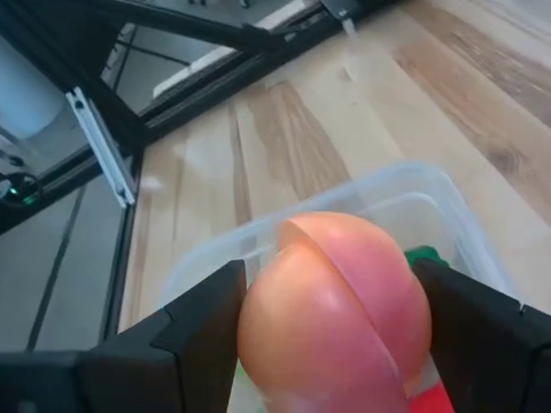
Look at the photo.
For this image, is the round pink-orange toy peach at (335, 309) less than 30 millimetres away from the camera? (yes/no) no
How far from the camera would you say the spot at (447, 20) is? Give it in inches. roughly 14.3 inches
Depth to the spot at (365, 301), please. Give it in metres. roughly 0.074 metres
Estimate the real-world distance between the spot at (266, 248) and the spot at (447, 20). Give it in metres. roughly 0.309 metres
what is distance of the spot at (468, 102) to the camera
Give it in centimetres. roughly 28.4 centimetres
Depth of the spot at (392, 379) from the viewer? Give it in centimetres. roughly 7.2 centimetres
